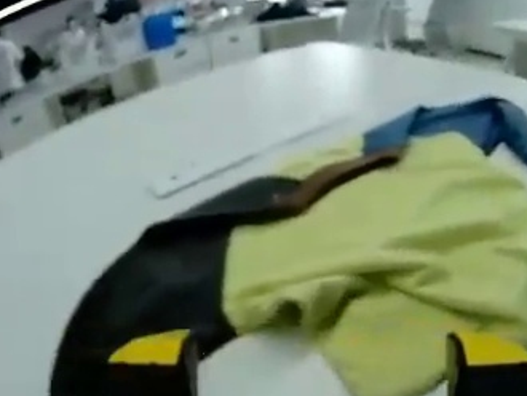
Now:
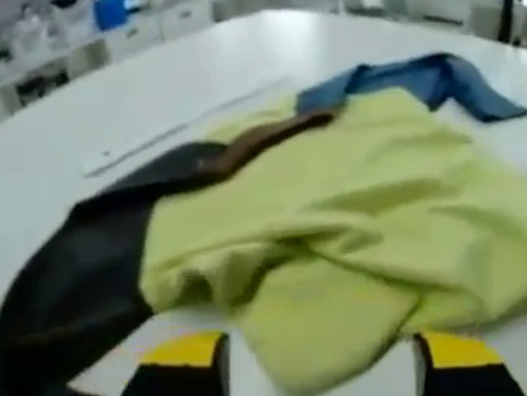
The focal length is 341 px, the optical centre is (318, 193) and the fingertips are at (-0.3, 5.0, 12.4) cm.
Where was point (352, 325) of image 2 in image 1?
[425, 350]
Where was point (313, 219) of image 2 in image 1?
[391, 257]
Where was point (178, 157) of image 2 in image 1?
[253, 189]
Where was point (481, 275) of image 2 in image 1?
out of view
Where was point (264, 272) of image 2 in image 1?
[347, 302]
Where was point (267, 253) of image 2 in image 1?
[350, 285]
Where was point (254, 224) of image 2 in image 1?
[335, 259]
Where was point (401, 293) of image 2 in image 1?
[467, 323]
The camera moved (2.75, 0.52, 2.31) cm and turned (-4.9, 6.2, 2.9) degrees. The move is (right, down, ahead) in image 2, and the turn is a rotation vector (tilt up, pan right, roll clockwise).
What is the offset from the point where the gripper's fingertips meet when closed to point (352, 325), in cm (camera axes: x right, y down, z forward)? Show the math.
Match in image 1: (425, 350)
Lens distortion: too large to triangulate
Depth by eye ≈ 15.9 cm
Right of the camera ≈ 1.7 cm
Down from the camera ≈ 6.6 cm
From the fingertips = (right, down, depth) - fingertips = (1.7, 6.6, 15.9) - (-0.3, 5.0, 12.4) = (2.0, 1.6, 3.5) cm
Would closing now pinch that exact spot? no
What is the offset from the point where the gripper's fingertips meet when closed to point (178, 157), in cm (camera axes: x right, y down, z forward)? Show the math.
Match in image 1: (253, 189)
Lens distortion: too large to triangulate
Depth by eye ≈ 26.5 cm
Right of the camera ≈ -11.7 cm
Down from the camera ≈ -3.0 cm
From the fingertips = (right, down, depth) - fingertips = (-11.7, -3.0, 26.5) - (-0.3, 5.0, 12.4) = (-11.4, -8.0, 14.1) cm
Would closing now pinch that exact spot? no
